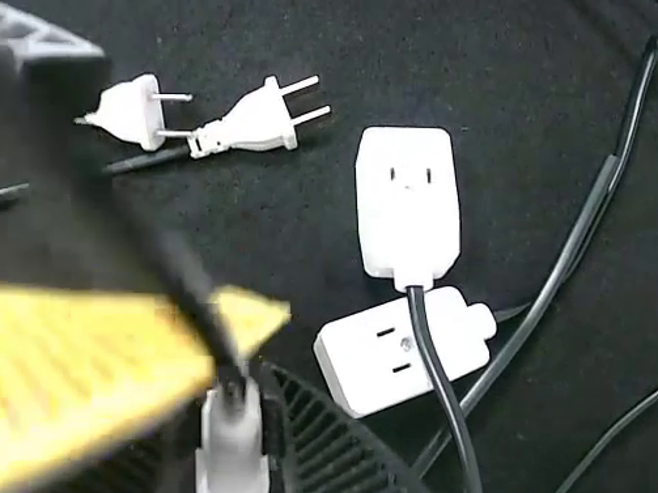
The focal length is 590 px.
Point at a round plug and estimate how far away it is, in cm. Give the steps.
Location: (132, 111)
Edge pixels: (128, 141), (156, 77)
Size in the image = sqrt((156 - 128)**2 + (141 - 77)**2) = 70 px
Physical size ~ 2.4 cm
Depth = focal length * physical size / size in the image = 590 * 2.4 / 70 = 20.2 cm
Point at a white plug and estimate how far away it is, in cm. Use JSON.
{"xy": [226, 458], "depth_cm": 11.9}
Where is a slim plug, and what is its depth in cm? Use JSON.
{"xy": [250, 124], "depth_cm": 21.5}
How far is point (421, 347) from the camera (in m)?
0.18
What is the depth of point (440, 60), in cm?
22.9
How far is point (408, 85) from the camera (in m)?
0.23
